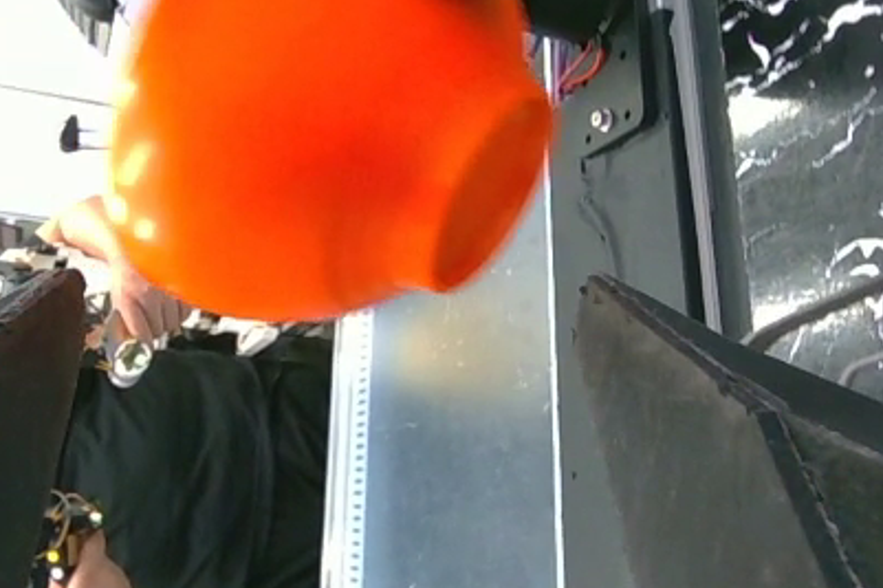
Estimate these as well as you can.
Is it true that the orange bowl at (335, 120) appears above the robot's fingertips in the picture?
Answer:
yes
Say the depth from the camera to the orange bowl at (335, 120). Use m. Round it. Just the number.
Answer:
0.15
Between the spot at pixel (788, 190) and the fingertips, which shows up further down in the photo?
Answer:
the fingertips
